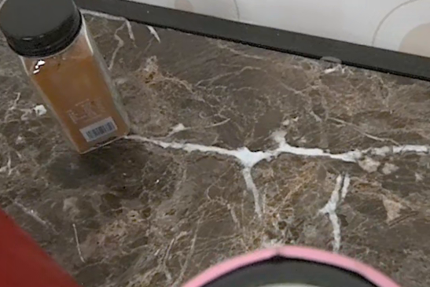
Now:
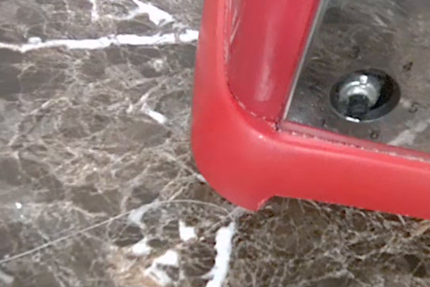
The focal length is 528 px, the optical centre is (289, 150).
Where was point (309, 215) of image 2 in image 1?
out of view
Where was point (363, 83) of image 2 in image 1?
out of view
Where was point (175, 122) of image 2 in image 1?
out of view
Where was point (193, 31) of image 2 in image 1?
out of view
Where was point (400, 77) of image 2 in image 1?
out of view
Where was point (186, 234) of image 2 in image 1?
out of view
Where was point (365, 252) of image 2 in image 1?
out of view
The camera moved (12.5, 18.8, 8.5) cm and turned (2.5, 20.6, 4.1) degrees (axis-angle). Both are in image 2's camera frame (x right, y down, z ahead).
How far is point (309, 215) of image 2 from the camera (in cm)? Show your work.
Same point in image 1: out of view, so can't triangulate
Depth by eye ≈ 19.8 cm
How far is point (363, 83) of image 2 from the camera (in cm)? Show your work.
Same point in image 1: out of view, so can't triangulate
Depth by eye ≈ 14.9 cm
